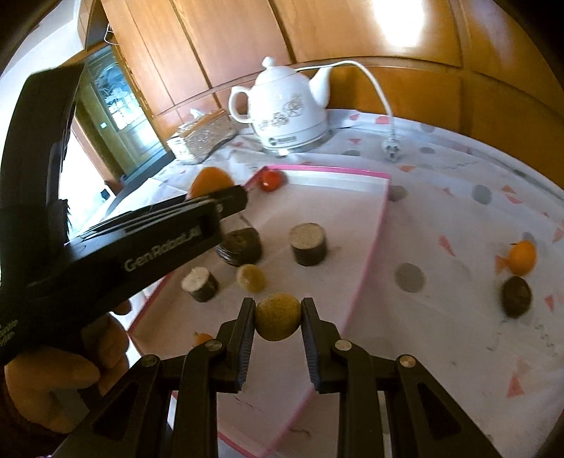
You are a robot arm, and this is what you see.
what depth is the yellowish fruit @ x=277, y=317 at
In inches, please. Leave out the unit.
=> 4
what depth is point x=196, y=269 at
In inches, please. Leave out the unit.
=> 9
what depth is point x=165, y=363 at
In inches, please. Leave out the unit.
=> 3
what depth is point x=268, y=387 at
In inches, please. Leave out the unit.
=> 6
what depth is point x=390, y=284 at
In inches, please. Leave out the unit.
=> 7
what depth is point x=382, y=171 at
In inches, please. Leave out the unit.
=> 10
